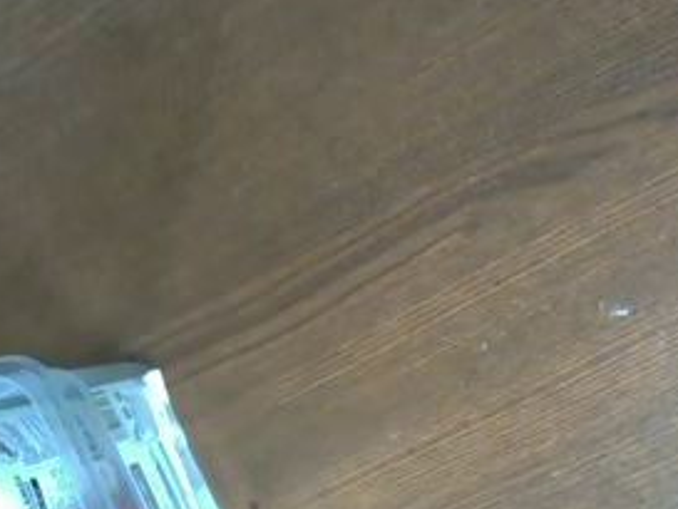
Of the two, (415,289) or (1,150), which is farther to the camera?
(1,150)

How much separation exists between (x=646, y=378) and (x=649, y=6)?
153 millimetres

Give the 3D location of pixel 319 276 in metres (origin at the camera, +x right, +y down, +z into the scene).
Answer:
(-0.008, 0.010, 0.359)

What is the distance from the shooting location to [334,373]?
0.357 m

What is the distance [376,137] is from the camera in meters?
0.352

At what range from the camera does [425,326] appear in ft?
1.136

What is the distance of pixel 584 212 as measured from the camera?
0.329 metres

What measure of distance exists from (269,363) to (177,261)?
0.064 metres

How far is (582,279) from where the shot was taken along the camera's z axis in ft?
1.080

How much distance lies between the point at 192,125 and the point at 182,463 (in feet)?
0.495

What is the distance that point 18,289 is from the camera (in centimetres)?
39.8

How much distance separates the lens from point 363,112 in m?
0.354

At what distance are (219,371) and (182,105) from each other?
0.404 ft

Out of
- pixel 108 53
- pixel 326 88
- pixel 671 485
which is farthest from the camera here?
pixel 108 53

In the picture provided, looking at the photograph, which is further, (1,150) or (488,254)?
(1,150)

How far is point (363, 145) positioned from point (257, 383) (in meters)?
0.117

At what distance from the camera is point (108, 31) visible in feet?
1.268

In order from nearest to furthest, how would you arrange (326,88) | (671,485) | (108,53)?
(671,485) < (326,88) < (108,53)

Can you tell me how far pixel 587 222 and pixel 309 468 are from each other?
16.2 centimetres

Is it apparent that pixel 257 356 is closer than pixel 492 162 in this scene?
No

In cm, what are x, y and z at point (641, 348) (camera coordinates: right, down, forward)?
(12.5, 3.9, 32.3)

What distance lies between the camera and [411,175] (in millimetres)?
348

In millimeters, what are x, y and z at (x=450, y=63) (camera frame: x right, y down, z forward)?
(49, -82, 344)
